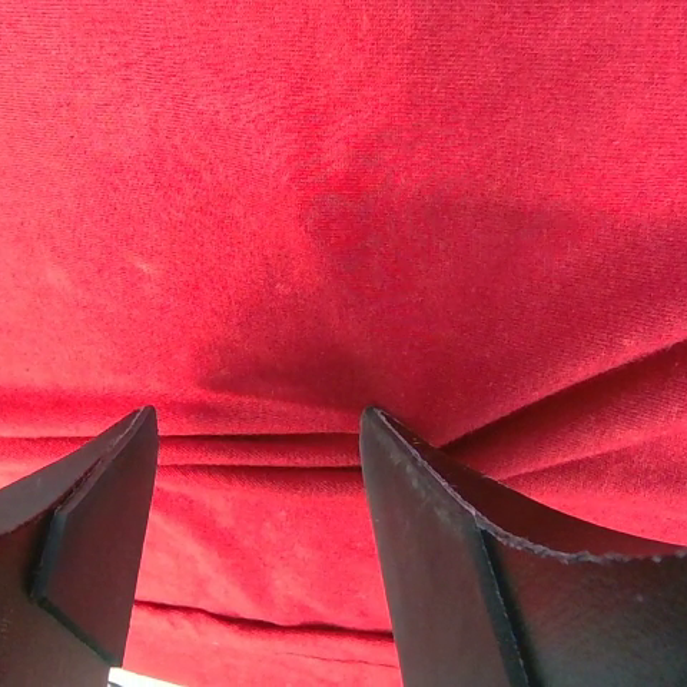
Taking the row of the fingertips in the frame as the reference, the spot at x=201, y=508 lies below it.
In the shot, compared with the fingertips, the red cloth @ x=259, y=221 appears higher.
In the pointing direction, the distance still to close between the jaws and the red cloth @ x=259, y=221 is 0.02 m.
